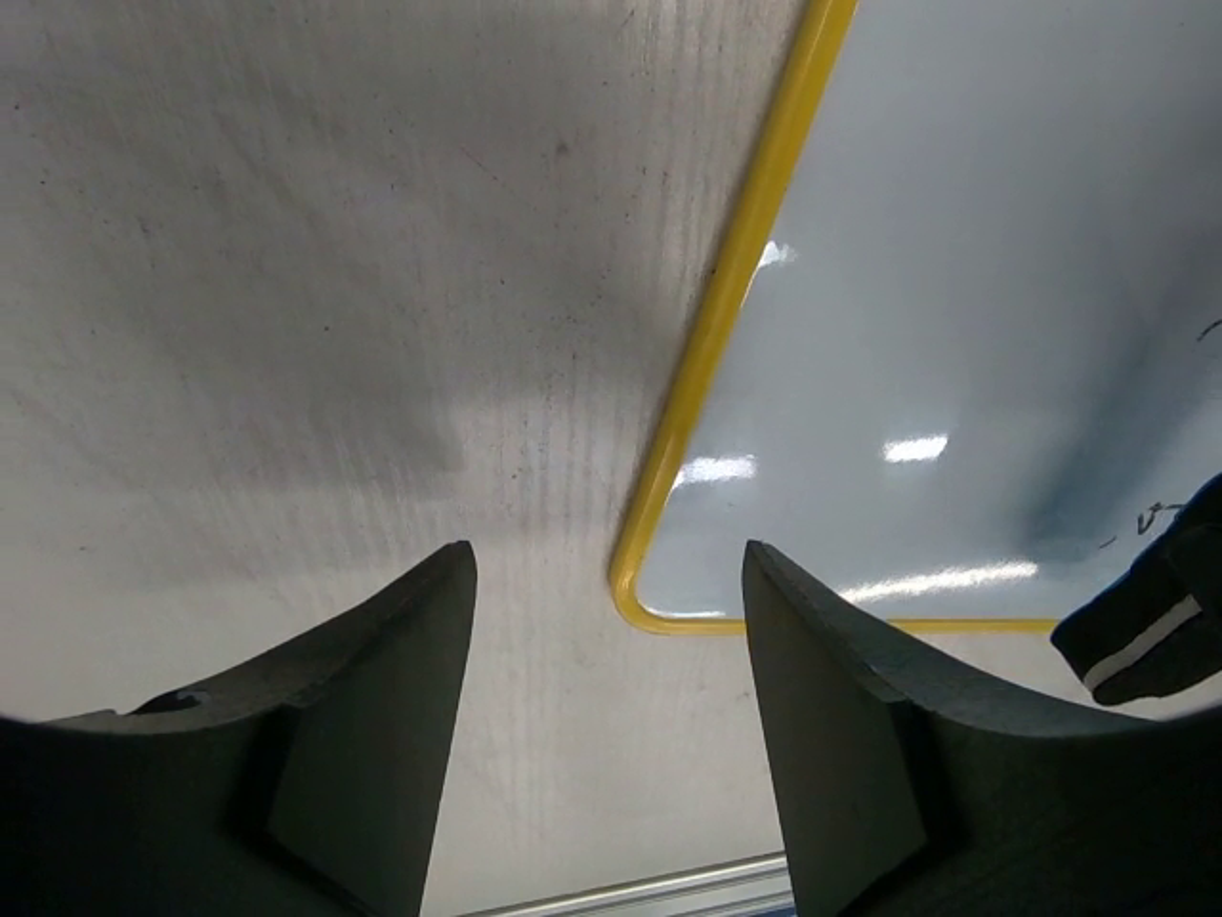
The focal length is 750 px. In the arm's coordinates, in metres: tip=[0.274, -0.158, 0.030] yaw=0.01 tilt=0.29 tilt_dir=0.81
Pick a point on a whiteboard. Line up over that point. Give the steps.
Whiteboard: pixel (961, 409)
Where the gripper would land: (587, 483)
Gap right in the image ≈ 0.089 m
Gap up in the image ≈ 0.008 m
Image right, in the arm's axes = (cos(yaw), sin(yaw)) = (cos(0.01), sin(0.01)) = (1.000, 0.010)
Image up, in the arm's axes = (-sin(yaw), cos(yaw)) = (-0.010, 1.000)
Move = gap right × image right + gap up × image up = 0.089 × (1.000, 0.010) + 0.008 × (-0.010, 1.000) = (0.089, 0.009) m
Goal = tip + move = (0.274, -0.158) + (0.089, 0.009) = (0.363, -0.149) m
Distance to move = √(0.089² + 0.009²) = 0.089 m
Lined up to begin with (within 0.02 m)? 0.089 ≥ 0.02, so no
